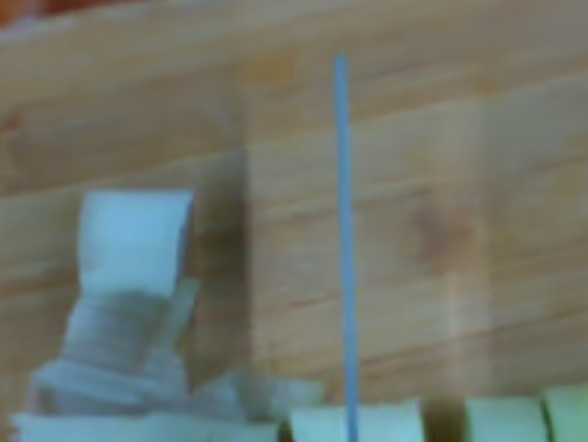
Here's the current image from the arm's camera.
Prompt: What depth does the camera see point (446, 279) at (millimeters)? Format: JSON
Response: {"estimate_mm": 318}

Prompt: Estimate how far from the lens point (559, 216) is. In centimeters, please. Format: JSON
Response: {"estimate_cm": 31.5}

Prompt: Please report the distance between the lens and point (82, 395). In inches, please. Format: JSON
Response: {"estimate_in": 12.6}

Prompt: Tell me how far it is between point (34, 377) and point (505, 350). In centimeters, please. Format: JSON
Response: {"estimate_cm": 11.3}

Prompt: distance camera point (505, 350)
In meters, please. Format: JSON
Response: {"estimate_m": 0.318}

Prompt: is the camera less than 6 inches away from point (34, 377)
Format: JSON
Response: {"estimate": false}

